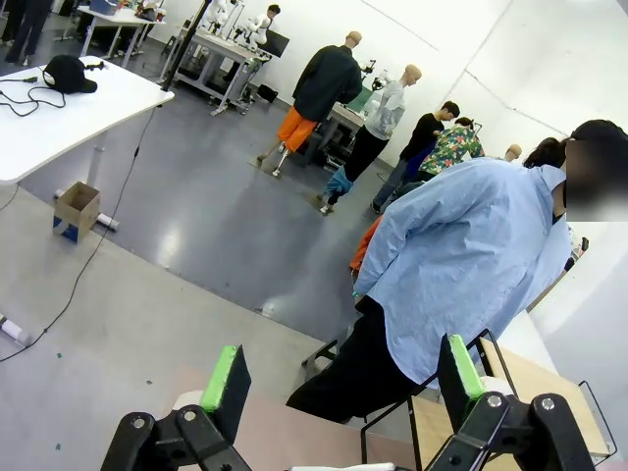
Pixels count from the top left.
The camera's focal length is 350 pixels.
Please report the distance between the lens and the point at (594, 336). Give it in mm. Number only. 1787
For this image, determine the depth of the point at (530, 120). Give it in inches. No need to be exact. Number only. 167
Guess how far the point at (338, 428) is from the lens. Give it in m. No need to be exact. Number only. 0.67
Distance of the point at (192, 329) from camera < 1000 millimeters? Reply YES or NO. NO
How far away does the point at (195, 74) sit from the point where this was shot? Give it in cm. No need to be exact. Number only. 435
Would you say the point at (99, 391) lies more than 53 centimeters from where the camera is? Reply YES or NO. YES
